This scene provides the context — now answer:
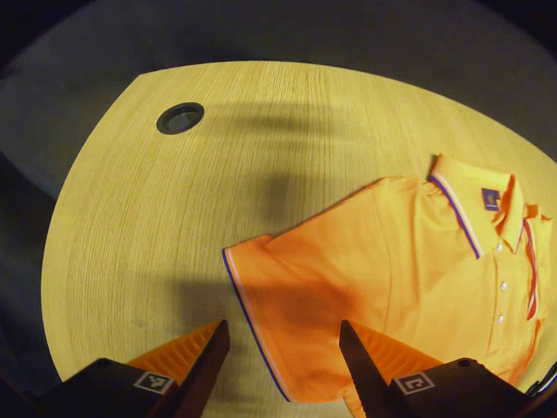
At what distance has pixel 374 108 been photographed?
23.8 cm

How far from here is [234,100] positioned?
241 mm

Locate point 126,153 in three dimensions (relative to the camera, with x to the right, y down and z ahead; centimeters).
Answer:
(-17.4, -7.8, 21.5)

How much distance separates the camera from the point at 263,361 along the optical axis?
0.462 ft

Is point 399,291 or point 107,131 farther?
point 107,131

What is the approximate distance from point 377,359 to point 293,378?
88mm

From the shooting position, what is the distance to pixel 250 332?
150 mm

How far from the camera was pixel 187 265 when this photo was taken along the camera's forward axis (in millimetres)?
170

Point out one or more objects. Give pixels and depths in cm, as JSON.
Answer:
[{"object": "orange polo shirt", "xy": [420, 267], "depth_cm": 16.3}, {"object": "wooden table", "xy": [140, 239], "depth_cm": 17.8}]

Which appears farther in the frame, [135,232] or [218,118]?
[218,118]

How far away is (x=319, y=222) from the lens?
181 mm

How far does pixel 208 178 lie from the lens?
7.87 inches

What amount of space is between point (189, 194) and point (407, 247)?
0.648ft

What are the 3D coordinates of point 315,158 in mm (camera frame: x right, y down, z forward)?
(34, -53, 207)

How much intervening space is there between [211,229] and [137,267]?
0.262ft

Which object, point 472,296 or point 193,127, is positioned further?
point 193,127

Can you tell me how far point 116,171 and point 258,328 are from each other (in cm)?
23.0

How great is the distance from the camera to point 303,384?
0.128 metres
